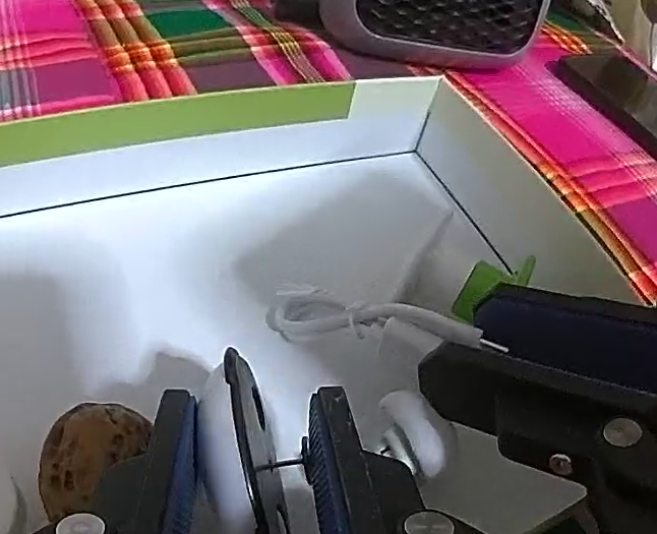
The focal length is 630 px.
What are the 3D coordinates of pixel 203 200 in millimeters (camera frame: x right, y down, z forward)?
(-39, -21, 196)

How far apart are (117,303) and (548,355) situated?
0.111 meters

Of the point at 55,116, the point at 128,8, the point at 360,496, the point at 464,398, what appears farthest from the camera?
the point at 128,8

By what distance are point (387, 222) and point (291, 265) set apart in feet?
0.132

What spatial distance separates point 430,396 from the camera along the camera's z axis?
0.424 ft

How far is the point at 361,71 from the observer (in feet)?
0.930

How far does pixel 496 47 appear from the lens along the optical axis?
0.286 m

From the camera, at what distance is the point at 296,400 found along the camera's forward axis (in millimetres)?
156

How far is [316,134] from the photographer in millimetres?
208

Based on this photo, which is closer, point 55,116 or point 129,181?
point 55,116

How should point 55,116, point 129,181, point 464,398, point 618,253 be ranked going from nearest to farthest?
point 464,398, point 55,116, point 129,181, point 618,253

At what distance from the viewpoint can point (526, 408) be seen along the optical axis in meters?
0.112

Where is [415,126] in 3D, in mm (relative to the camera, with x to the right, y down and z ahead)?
(33, -51, 226)

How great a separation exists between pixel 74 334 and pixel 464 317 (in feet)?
0.334

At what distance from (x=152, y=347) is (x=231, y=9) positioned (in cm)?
21.5

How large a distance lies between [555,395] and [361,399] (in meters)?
0.062

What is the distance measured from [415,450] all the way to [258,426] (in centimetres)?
3.6

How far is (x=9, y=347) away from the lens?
0.146 meters

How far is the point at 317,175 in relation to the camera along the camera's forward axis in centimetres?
21.5

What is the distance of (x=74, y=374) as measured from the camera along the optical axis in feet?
0.478

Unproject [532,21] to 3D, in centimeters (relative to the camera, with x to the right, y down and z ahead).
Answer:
(10.3, -11.8, 28.0)

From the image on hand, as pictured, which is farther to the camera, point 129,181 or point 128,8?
point 128,8

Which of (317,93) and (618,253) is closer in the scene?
(317,93)
